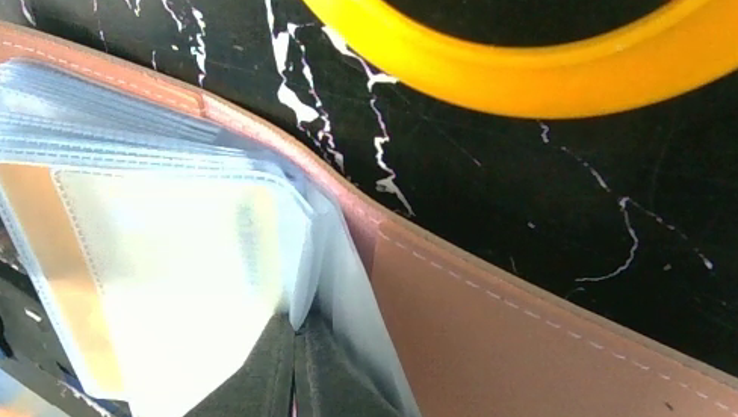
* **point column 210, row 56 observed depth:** 11.2 centimetres
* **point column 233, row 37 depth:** 10.7 centimetres
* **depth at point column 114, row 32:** 12.2 centimetres
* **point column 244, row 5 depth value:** 10.1 centimetres
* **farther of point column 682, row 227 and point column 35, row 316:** Point column 35, row 316
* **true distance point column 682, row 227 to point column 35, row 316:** 27.7 centimetres
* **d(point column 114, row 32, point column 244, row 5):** 3.6 centimetres
